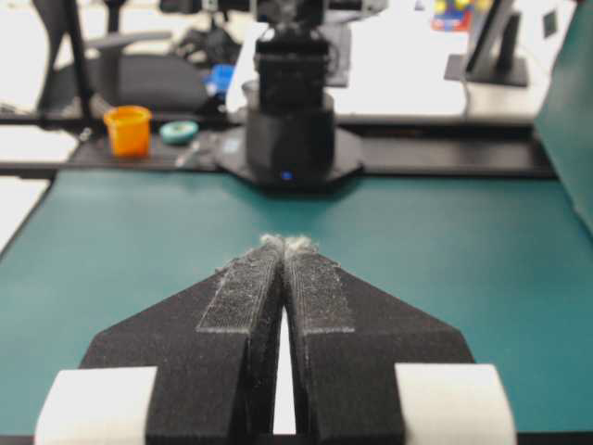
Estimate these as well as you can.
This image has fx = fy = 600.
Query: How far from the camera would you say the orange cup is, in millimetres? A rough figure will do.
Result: 837 millimetres.
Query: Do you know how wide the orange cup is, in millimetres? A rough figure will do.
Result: 58 millimetres.
